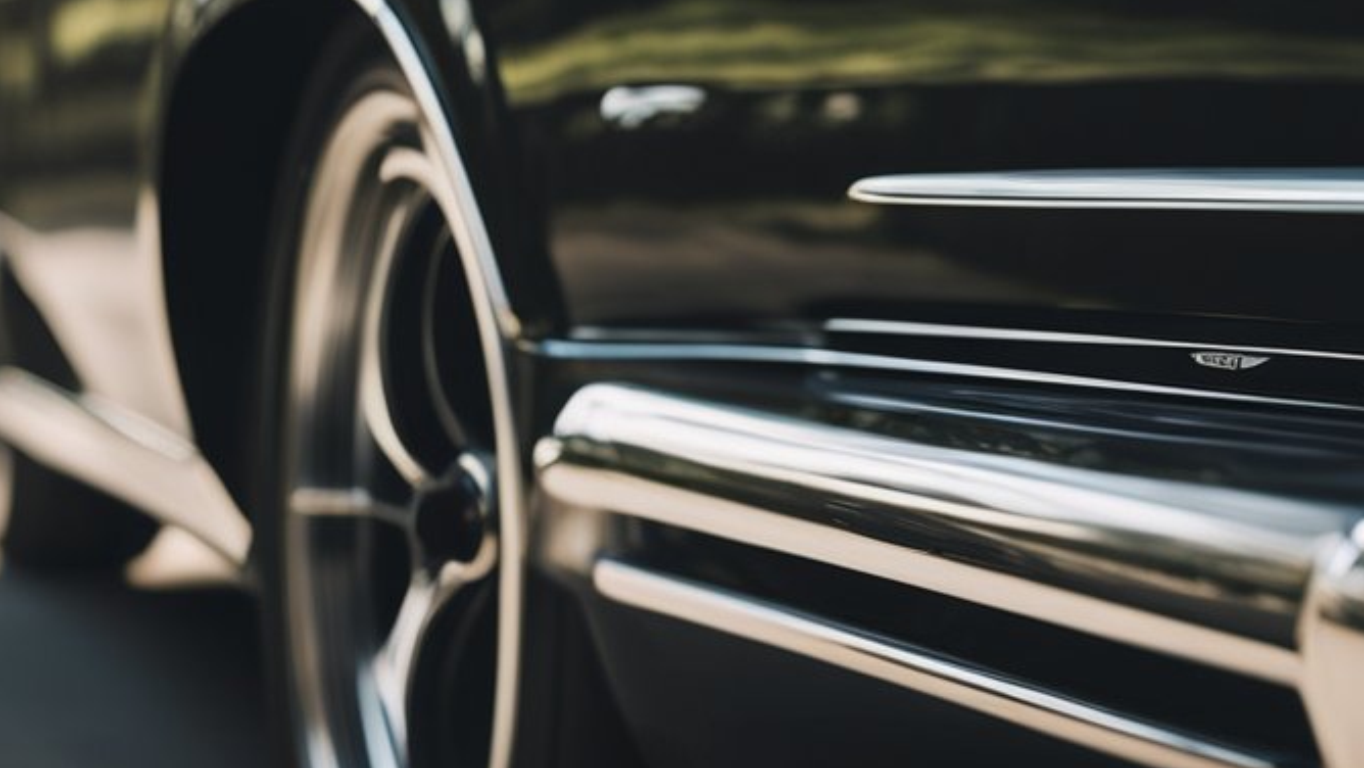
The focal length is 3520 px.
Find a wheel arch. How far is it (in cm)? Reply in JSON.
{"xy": [250, 162], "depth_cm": 218.8}
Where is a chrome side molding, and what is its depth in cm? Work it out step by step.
Pixel: (954, 523)
Edge pixels: (544, 442), (1303, 591)
Size in pixels = √((1303 - 544)² + (591 - 442)²) = 773 px
Physical size ≈ 33.1 cm
Distance from the camera = focal length × physical size / size in pixels = 3520 × 33.1 / 773 = 150.7 cm
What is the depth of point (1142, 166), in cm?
149.7
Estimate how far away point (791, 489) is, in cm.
159.1
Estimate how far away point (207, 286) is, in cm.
221.8
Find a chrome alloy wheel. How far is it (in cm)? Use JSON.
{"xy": [401, 546], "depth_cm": 207.8}
